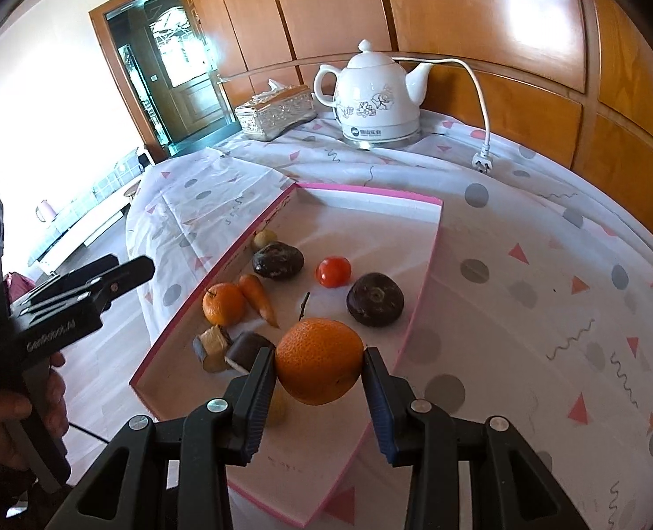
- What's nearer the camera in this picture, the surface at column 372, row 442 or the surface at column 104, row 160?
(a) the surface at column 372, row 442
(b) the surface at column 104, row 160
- a
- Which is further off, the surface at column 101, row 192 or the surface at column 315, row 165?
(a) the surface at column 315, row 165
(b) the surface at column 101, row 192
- b
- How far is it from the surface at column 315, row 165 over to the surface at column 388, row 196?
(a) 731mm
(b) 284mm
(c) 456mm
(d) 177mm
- d
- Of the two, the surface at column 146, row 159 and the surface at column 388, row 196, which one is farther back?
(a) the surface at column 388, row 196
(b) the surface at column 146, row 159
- b
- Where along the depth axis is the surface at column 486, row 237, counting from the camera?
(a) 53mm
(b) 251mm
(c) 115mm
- b
